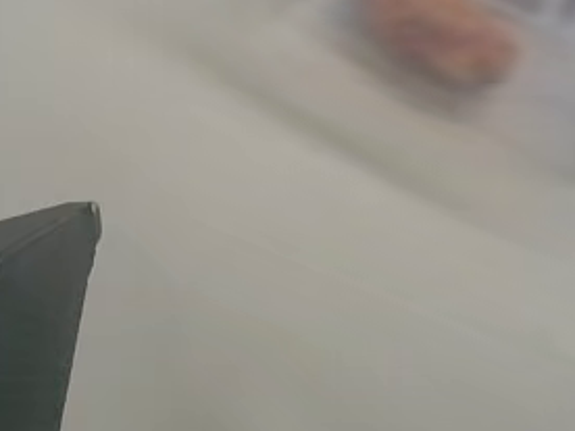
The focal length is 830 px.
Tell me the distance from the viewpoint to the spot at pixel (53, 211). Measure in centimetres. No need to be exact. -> 10 centimetres.
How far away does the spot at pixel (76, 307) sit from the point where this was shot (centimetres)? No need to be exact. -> 10 centimetres.
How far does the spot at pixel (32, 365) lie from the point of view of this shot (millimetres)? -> 80 millimetres.
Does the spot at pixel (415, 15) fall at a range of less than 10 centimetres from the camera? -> No.
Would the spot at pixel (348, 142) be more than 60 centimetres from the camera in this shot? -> No.
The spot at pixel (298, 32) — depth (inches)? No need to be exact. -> 10 inches.
